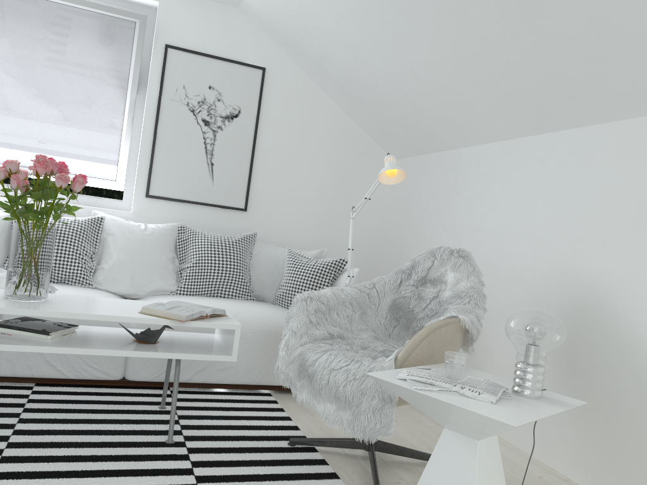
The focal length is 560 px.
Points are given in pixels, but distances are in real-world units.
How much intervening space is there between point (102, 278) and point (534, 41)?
2609mm

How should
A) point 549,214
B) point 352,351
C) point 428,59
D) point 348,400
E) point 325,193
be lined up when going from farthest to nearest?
point 325,193, point 428,59, point 549,214, point 352,351, point 348,400

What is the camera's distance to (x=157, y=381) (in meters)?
2.97

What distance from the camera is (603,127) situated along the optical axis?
8.47 feet

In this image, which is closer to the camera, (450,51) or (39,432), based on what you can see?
(39,432)

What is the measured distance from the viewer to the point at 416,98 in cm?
350

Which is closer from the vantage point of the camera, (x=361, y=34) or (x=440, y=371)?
(x=440, y=371)

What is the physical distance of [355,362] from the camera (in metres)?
2.18

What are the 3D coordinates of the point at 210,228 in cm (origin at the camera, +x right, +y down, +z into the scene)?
(-82, -10, 408)

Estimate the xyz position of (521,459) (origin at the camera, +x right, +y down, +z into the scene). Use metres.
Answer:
(0.95, 1.04, 2.68)

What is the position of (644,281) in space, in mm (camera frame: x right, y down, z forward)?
(1311, 161, 2291)

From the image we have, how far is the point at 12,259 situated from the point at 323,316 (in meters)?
1.30

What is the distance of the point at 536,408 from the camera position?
5.36 ft

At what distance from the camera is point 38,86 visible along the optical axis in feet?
12.6

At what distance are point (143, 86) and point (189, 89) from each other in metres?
0.34

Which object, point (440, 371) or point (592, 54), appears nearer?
point (440, 371)

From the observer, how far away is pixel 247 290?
11.8 ft

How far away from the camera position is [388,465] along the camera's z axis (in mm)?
2399

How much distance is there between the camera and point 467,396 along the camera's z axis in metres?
1.68

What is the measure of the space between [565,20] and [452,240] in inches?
64.9

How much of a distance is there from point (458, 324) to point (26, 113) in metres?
3.34

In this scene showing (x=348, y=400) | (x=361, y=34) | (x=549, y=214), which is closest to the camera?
(x=348, y=400)

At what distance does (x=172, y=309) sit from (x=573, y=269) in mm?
1845
